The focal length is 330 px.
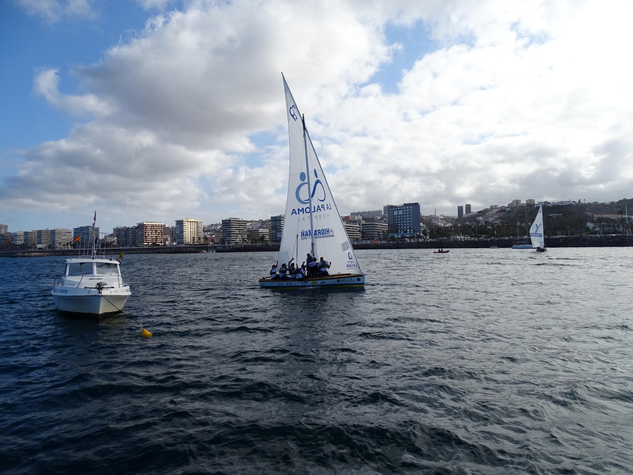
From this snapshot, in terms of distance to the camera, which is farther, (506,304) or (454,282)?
(454,282)

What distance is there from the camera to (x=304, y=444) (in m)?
6.58

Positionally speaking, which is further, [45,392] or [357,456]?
[45,392]

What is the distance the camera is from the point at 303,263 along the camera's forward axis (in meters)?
29.0

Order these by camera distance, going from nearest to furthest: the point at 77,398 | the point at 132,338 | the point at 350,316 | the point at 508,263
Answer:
1. the point at 77,398
2. the point at 132,338
3. the point at 350,316
4. the point at 508,263

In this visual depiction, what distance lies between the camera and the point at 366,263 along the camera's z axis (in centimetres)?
7050

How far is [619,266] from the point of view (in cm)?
4475

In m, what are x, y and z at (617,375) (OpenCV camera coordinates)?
(8.63, 3.97, 9.44)

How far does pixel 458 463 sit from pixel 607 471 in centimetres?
244

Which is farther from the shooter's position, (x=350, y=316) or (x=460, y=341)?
(x=350, y=316)

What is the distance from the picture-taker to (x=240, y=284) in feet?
120

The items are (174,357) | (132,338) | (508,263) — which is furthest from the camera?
(508,263)

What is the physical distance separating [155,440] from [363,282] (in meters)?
21.5

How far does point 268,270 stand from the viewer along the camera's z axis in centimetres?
5641

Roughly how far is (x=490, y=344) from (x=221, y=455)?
34.6 ft

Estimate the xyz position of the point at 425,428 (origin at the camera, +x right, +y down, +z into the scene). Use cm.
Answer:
(232, 406, 701)

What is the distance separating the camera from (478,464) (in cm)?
588

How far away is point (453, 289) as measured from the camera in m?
27.8

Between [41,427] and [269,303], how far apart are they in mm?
15857

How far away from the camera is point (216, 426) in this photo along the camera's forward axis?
23.8 feet

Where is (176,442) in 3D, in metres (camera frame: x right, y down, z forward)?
(-2.87, 4.20, 6.73)

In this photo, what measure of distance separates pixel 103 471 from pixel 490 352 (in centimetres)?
1145

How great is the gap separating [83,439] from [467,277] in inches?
1474
